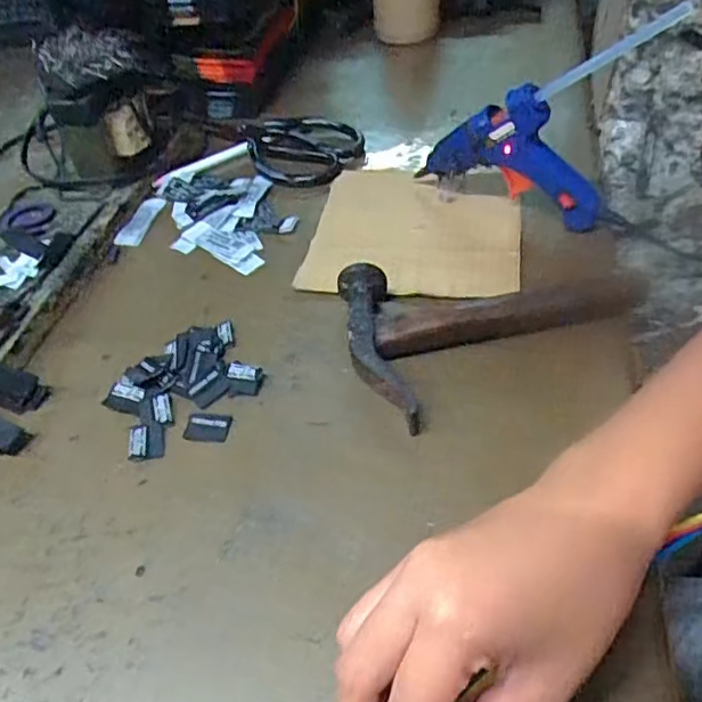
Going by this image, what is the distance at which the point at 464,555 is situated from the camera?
0.724 feet

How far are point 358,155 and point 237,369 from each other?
0.900ft

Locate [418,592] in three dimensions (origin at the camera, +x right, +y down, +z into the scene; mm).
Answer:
(23, 83, 219)

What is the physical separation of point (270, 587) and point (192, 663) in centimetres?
4.6

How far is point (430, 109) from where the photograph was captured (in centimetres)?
84.3

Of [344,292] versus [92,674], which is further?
[344,292]

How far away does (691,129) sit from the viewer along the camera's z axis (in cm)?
48.1

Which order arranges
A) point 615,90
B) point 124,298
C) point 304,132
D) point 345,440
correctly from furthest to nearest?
point 304,132, point 615,90, point 124,298, point 345,440

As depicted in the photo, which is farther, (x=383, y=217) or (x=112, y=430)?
(x=383, y=217)

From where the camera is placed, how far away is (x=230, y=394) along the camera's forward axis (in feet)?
1.284

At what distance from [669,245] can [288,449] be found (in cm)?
38.8

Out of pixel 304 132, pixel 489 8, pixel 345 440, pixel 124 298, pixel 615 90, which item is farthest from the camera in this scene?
pixel 489 8

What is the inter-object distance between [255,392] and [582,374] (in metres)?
0.195

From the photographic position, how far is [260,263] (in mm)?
484

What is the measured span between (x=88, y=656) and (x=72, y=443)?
0.132 meters

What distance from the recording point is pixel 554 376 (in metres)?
0.378

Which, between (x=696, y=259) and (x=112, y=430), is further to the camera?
(x=696, y=259)

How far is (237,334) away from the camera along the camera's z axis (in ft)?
1.422

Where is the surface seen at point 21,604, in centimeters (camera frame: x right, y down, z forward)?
(-16.0, 12.3, 30.9)

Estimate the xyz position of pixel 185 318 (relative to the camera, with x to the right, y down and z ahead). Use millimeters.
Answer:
(-118, -23, 456)

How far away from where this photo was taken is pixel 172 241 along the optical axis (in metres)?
0.520

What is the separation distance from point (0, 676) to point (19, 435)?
139 mm

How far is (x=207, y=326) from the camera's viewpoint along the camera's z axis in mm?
441
